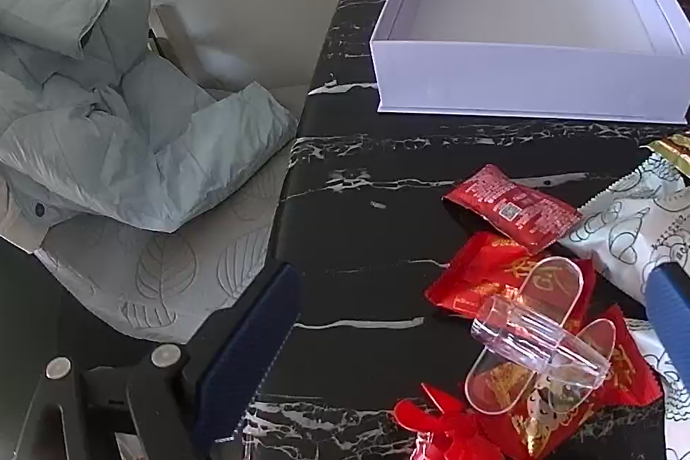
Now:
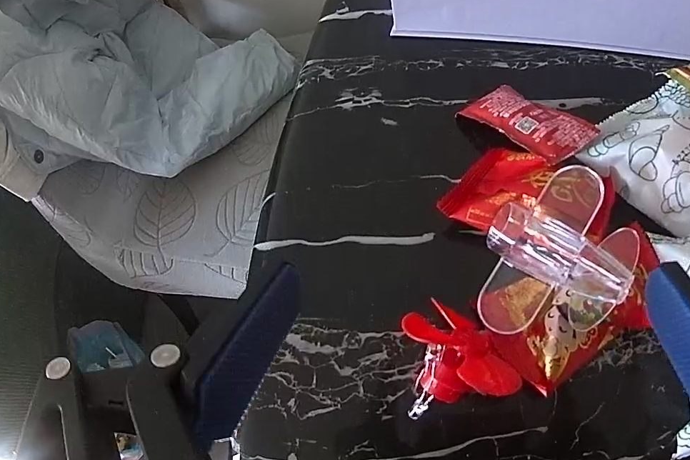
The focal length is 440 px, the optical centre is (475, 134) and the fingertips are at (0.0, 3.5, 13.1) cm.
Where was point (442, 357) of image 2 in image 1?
[432, 440]
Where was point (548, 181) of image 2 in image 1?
[529, 272]
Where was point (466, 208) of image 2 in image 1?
[453, 297]
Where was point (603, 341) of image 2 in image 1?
[584, 417]
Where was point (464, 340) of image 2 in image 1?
[452, 424]
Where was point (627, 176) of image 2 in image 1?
[608, 259]
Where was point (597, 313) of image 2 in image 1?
[576, 397]
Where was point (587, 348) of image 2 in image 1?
[568, 426]
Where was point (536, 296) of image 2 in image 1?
[520, 379]
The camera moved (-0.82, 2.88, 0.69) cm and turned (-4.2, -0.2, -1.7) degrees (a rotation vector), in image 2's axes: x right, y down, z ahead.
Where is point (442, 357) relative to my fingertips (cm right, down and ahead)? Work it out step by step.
In image 1: (432, 440)
Lens distortion: too large to triangulate
Estimated depth ≈ 14.5 cm
Right of the camera ≈ -1.2 cm
Down from the camera ≈ 8.1 cm
Offset = (right, down, depth) - fingertips = (-1.2, 8.1, 14.5) - (0.0, 3.5, 13.1) = (-1.2, 4.6, 1.4) cm
Between the fingers? no
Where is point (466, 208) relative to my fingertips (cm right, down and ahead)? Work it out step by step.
In image 1: (453, 297)
Lens distortion: too large to triangulate
Estimated depth ≈ 19.9 cm
Right of the camera = (x - centre x) · depth / focal length = (466 - 475) · 19.9 / 440 = -0.4 cm
Down from the camera = (y - centre y) · depth / focal length = (208 - 134) · 19.9 / 440 = 3.3 cm
Offset = (right, down, depth) - fingertips = (-0.4, 3.3, 19.9) - (0.0, 3.5, 13.1) = (-0.4, -0.2, 6.8) cm
Between the fingers? no
